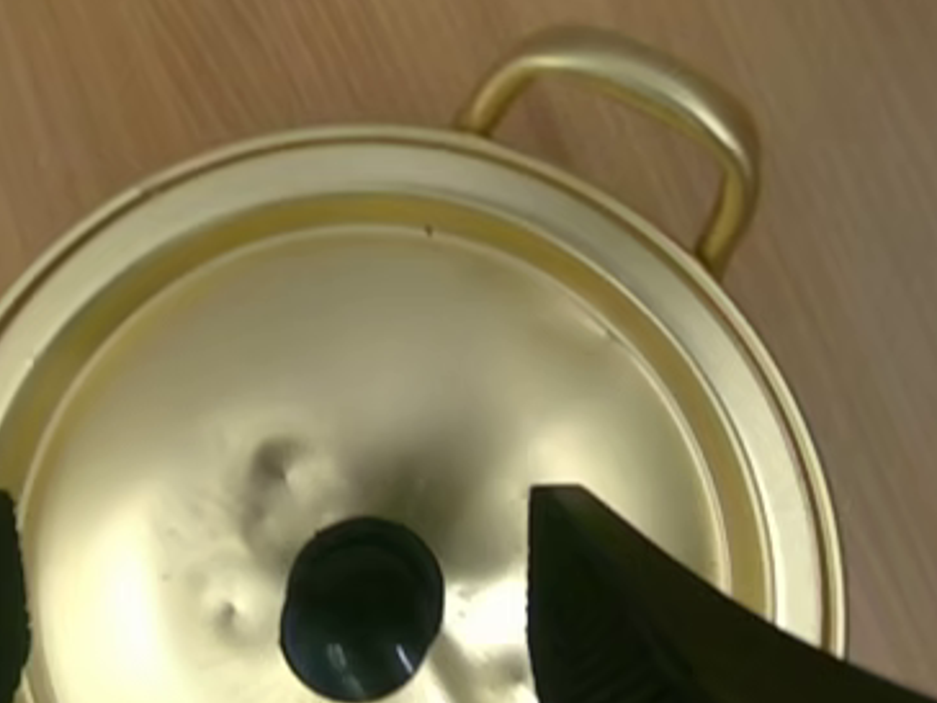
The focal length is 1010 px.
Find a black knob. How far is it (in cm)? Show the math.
Location: (364, 609)
Edge pixels: (344, 701), (381, 519)
Span in the image = √((381 - 344)² + (701 - 519)²) = 186 px
Actual span ≈ 2.9 cm
Distance = focal length · actual span / span in the image = 1010 · 2.9 / 186 = 15.7 cm
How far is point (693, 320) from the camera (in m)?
0.181
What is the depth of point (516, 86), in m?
0.173
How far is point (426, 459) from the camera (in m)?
0.184
